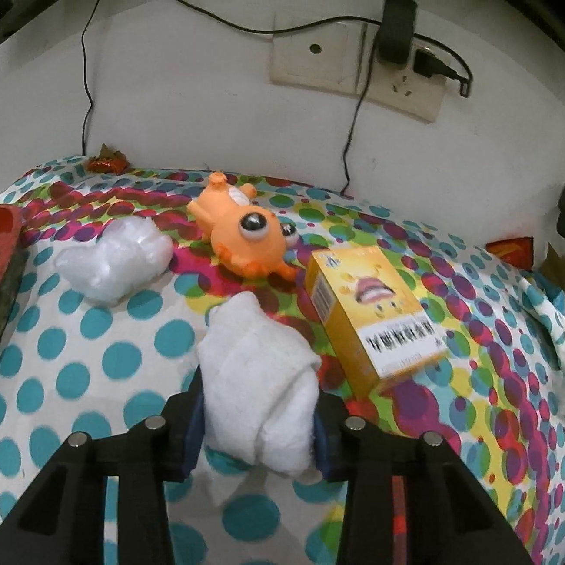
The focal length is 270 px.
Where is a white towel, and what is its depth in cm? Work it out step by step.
Pixel: (257, 363)
Opposite edges: (202, 377), (318, 388)
Apparent size = √((318 − 202)² + (388 − 377)²) = 117 px
Actual size ≈ 4.1 cm
Distance = focal length × actual size / apparent size = 270 × 4.1 / 117 = 9.5 cm
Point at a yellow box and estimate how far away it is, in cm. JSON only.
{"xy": [380, 332], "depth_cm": 11.9}
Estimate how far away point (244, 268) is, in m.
0.147
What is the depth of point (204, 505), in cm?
9.0
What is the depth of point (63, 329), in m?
0.142
